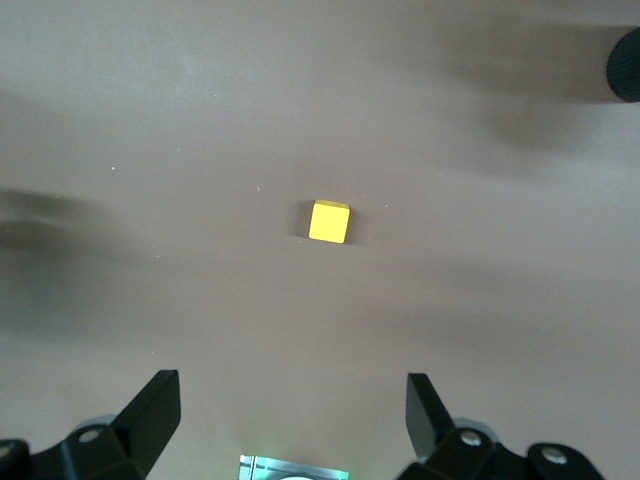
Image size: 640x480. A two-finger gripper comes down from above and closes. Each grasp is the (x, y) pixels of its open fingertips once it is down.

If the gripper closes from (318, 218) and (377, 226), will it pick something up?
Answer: No

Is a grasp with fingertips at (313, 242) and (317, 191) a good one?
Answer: Yes

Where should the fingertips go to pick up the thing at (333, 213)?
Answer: [[305, 215], [352, 223]]

